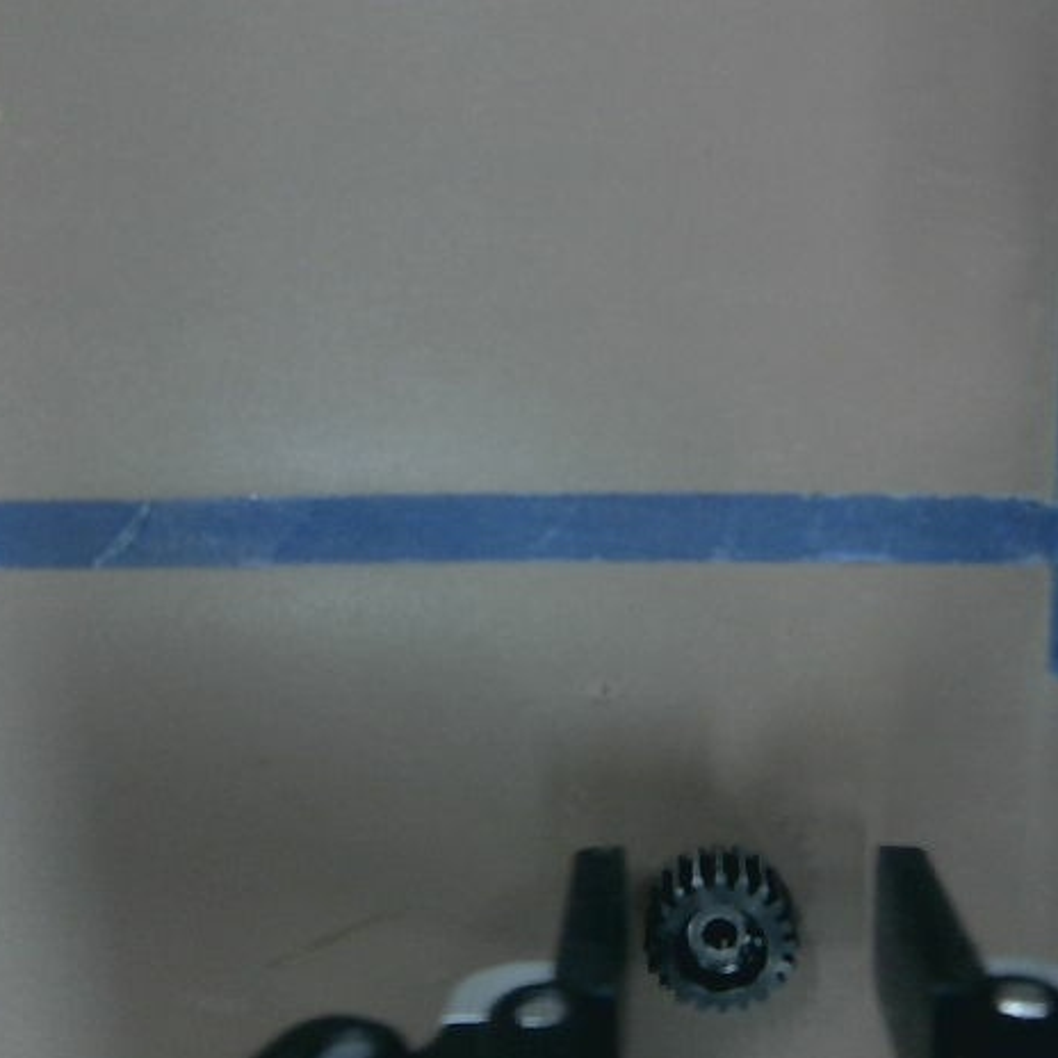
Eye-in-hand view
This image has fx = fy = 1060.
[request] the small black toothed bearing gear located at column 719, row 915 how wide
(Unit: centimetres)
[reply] 2.2
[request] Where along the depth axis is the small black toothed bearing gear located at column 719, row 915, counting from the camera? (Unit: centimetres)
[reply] 15.4
